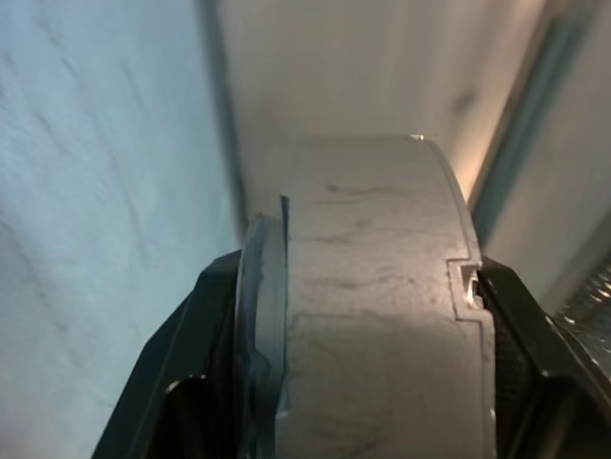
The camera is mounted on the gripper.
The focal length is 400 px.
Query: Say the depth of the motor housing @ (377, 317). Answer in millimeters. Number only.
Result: 62
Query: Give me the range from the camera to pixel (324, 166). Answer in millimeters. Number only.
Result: 78
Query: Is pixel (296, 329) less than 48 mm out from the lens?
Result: Nope
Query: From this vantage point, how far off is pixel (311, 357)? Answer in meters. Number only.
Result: 0.060
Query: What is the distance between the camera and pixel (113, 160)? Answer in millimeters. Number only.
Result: 249
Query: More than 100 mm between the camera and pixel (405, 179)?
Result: Nope
